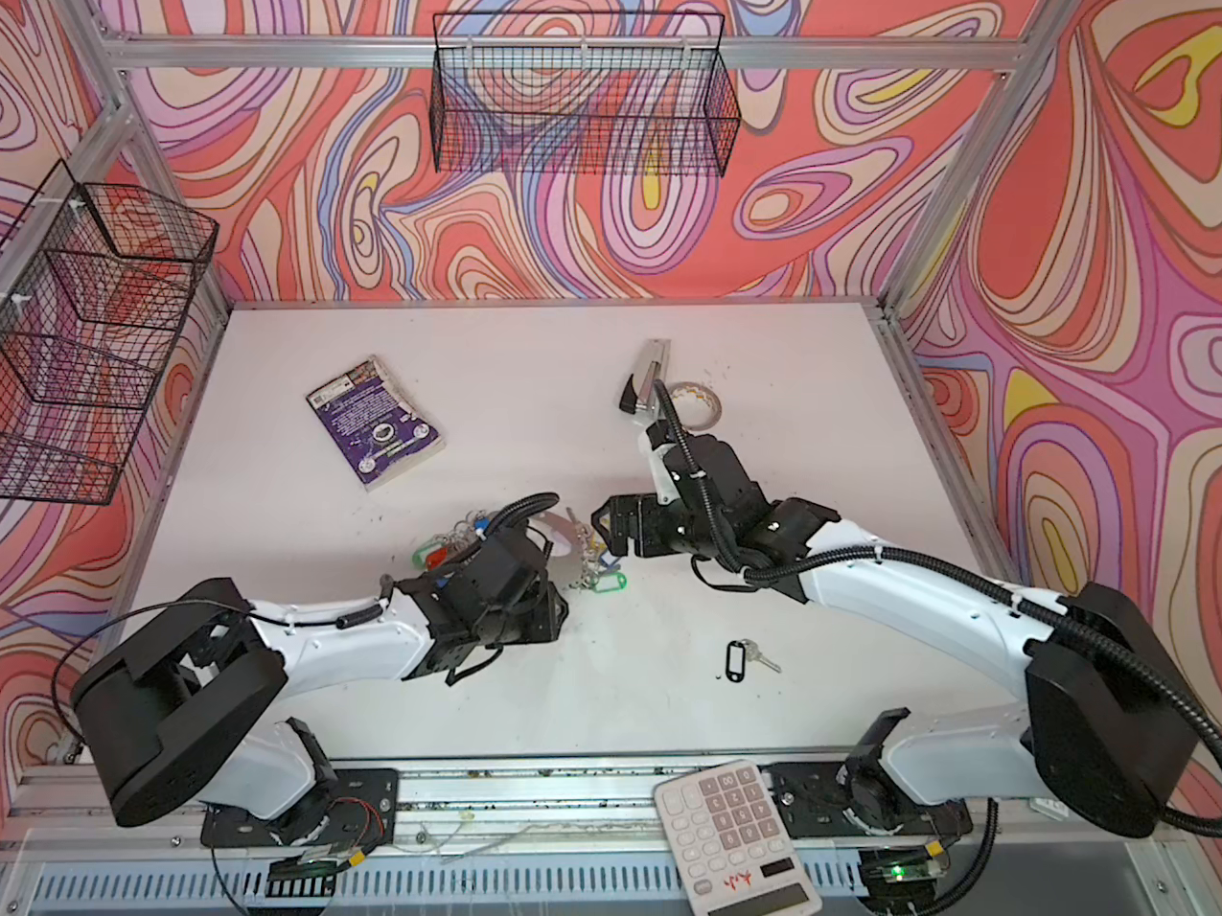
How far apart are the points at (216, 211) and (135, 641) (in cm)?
83.2
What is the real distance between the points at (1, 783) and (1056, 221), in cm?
138.2
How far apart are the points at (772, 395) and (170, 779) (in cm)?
95.5
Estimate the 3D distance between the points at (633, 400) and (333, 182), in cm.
57.7
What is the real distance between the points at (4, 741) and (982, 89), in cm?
145.6
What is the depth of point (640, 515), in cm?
75.4
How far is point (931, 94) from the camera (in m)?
1.003
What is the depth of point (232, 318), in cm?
122.2
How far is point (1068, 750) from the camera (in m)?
0.436
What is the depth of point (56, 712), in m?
0.448
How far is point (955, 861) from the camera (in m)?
0.716
